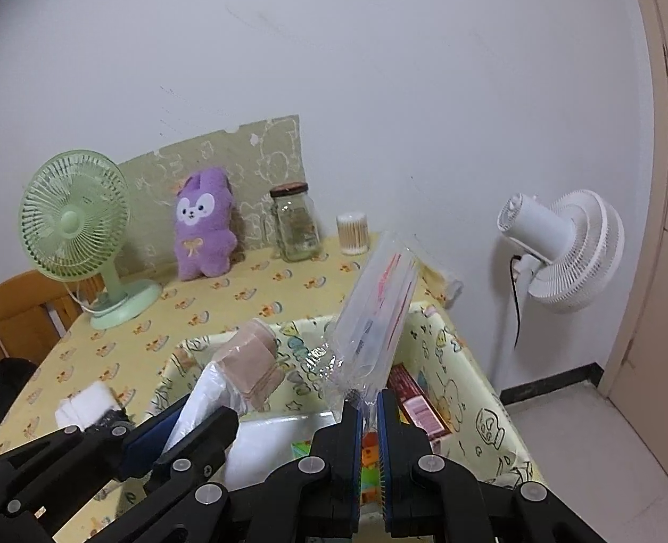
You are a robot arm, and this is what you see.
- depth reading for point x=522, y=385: 0.988 m
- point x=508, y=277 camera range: 0.793 m
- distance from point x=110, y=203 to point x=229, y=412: 0.475 m
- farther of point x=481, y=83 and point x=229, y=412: Point x=481, y=83
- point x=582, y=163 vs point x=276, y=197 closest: Point x=276, y=197
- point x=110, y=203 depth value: 0.436 m
